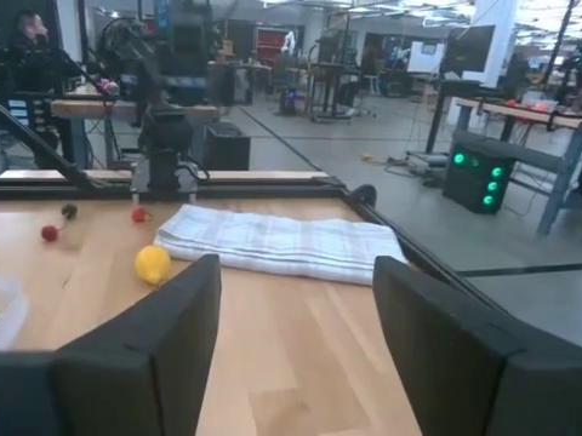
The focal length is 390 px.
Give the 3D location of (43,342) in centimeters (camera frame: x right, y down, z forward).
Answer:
(-23.9, 12.0, 35.6)

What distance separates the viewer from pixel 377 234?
62.3cm

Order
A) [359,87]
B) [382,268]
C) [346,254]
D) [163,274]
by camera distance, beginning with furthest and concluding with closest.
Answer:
[359,87] → [346,254] → [163,274] → [382,268]

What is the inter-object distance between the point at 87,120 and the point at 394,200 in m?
2.470

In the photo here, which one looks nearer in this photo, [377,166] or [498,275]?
[498,275]

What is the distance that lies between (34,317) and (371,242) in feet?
1.462

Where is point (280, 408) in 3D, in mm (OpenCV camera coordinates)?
(-9, 159, 326)

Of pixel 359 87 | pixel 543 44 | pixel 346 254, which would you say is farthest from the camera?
pixel 359 87

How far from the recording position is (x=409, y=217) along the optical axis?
3.106 metres

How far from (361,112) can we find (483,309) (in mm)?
5261

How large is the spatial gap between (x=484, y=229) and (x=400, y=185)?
991 millimetres

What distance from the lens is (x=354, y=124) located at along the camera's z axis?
5.043 meters

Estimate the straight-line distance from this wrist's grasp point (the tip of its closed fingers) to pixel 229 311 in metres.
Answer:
0.346

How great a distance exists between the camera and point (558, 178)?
3.004m

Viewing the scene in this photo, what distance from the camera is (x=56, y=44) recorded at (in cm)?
200.5

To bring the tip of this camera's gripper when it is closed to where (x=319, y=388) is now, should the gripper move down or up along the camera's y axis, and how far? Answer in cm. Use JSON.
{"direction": "down", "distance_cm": 13.4}

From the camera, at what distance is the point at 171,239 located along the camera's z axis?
54.3 cm

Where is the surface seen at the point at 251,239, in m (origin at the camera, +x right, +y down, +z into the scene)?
(-0.059, 0.031, 0.576)

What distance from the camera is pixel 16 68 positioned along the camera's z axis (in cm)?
183.5

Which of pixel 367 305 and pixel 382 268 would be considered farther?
pixel 367 305

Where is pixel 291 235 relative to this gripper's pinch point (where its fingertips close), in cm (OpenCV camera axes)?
(0.0, 0.9, 48.8)

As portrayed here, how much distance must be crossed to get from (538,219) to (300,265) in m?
3.400

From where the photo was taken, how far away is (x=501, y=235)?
295.8 centimetres

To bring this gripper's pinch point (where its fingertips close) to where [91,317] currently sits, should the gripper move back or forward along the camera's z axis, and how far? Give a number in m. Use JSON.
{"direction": "forward", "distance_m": 0.288}

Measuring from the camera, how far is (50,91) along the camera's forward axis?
190.5 centimetres

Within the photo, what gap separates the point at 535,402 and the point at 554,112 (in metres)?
3.669

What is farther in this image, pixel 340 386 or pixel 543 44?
pixel 543 44
